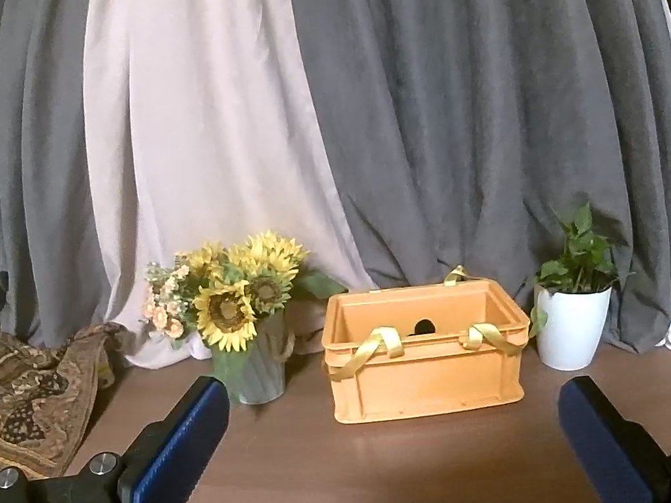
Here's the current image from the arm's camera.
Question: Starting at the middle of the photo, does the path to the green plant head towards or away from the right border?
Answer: Towards

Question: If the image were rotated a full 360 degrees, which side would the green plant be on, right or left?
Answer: Right

